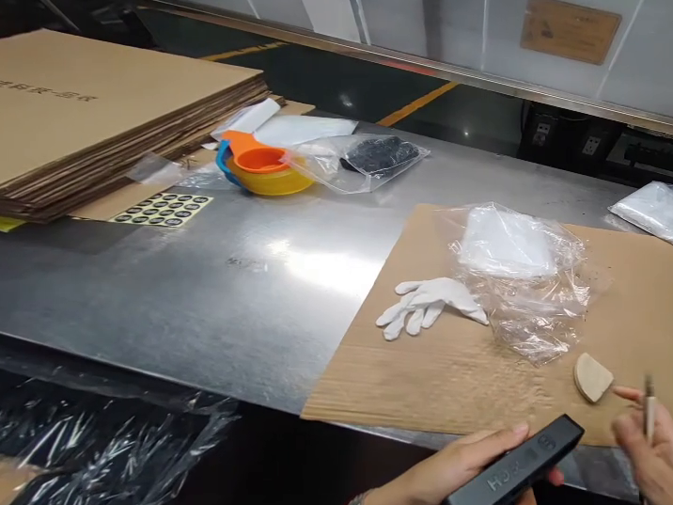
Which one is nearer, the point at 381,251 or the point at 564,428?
the point at 564,428

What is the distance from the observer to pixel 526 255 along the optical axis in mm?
408

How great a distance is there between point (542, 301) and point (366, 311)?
0.801 feet

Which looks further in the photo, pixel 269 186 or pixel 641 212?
pixel 269 186

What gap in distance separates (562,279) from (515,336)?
0.144 meters

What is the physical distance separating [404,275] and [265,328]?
0.181m

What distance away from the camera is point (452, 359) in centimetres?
35.6

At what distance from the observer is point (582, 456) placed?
0.768ft

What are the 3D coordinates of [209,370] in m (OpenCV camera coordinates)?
(-0.125, 0.177, 0.454)

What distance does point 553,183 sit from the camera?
20.84 inches

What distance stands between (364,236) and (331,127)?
366 mm

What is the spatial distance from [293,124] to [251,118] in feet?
0.221

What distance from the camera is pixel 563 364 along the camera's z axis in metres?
0.299

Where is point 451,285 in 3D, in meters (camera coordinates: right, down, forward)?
(0.140, 0.061, 0.406)

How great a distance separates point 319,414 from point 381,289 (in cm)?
19.6

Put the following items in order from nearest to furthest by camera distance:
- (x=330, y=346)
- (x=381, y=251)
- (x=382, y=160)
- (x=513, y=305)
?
(x=513, y=305), (x=330, y=346), (x=381, y=251), (x=382, y=160)

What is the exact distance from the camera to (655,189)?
15.76 inches

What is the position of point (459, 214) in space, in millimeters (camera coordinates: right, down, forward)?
(188, -91, 504)

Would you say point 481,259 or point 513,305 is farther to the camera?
point 481,259

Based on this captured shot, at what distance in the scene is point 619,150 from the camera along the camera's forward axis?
49.13 inches

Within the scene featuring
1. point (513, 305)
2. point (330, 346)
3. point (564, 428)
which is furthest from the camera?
point (330, 346)

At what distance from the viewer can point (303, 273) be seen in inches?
20.30

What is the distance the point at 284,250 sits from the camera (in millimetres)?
555
